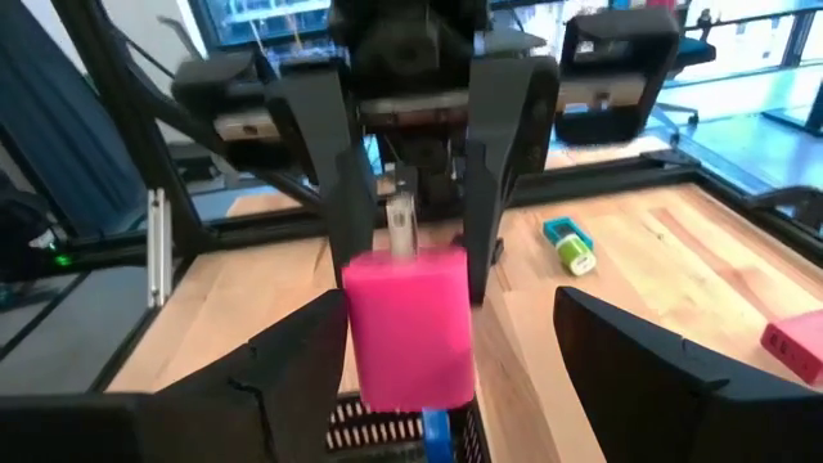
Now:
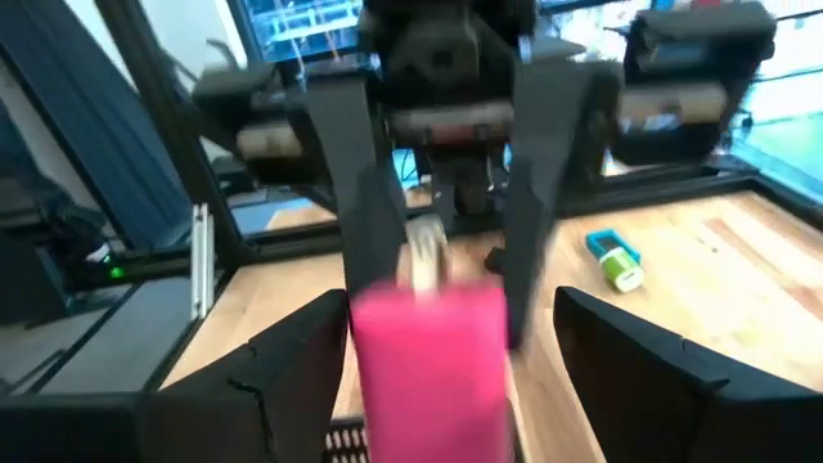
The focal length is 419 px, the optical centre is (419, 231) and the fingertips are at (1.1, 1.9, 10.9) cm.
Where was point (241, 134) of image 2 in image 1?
[218, 121]
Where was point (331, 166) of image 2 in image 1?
[310, 149]
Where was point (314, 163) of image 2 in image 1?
[290, 149]
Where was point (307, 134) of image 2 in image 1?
[286, 121]
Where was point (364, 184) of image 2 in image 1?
[342, 164]
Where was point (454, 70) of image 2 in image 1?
[417, 62]
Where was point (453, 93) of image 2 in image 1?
[416, 83]
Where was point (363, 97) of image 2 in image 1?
[337, 86]
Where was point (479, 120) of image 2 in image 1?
[439, 106]
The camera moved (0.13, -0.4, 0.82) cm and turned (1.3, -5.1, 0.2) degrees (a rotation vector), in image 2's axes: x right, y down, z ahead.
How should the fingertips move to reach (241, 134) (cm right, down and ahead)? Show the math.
Same point in image 1: (218, 121)
Lens distortion: small, but there's too little parallax to triangulate reliably
Depth by eye ≈ 16.2 cm
Right of the camera = (x − centre x) × depth ÷ focal length = (241 − 419) × 16.2 ÷ 419 = -6.9 cm
Down from the camera = (y − centre y) × depth ÷ focal length = (134 − 231) × 16.2 ÷ 419 = -3.8 cm
Offset = (right, down, depth) − fingertips = (-6.9, -3.8, 16.2) − (1.1, 1.9, 10.9) = (-8.0, -5.7, 5.3) cm
Between the fingers? no
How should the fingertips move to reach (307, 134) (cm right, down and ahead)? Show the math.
Same point in image 1: (286, 121)
Lens distortion: small, but there's too little parallax to triangulate reliably
Depth by eye ≈ 13.3 cm
Right of the camera = (x − centre x) × depth ÷ focal length = (307 − 419) × 13.3 ÷ 419 = -3.6 cm
Down from the camera = (y − centre y) × depth ÷ focal length = (134 − 231) × 13.3 ÷ 419 = -3.1 cm
Offset = (right, down, depth) − fingertips = (-3.6, -3.1, 13.3) − (1.1, 1.9, 10.9) = (-4.7, -5.0, 2.4) cm
Between the fingers? no
